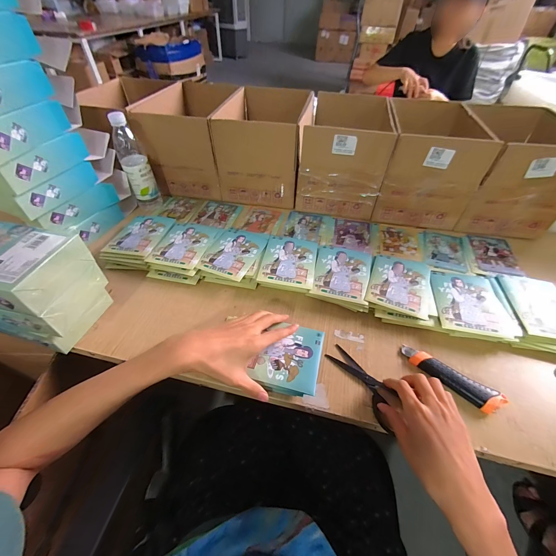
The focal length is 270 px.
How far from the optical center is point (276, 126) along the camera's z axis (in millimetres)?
616

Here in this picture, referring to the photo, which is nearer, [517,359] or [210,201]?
[517,359]

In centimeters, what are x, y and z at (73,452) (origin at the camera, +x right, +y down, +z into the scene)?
(-39.6, 33.8, 51.7)

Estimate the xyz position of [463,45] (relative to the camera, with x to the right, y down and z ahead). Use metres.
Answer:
(0.858, -1.076, 1.237)

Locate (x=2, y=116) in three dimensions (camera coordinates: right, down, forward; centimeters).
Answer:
(-42.3, -24.8, 41.0)

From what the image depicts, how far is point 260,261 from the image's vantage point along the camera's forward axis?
1.815ft

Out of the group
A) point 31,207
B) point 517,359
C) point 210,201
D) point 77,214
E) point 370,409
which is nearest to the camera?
point 370,409

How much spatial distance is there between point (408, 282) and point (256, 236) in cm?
33.1

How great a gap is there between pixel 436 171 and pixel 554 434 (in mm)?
499

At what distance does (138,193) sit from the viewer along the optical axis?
0.68 metres

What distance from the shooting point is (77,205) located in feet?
1.91

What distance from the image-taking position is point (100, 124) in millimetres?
593

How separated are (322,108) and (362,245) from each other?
1.495 feet

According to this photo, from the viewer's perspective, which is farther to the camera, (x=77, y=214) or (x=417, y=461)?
(x=77, y=214)

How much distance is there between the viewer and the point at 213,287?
1.799ft

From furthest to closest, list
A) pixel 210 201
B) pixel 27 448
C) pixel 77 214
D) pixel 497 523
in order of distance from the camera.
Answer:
pixel 210 201 → pixel 77 214 → pixel 27 448 → pixel 497 523

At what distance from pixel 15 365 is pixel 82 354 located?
1.763 ft

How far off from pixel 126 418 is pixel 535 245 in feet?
3.55

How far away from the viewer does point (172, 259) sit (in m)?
0.55

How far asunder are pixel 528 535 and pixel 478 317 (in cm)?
93.4

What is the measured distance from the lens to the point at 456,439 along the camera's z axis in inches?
11.76

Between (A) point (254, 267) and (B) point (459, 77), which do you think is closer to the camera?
(A) point (254, 267)

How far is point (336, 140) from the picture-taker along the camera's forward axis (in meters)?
0.58
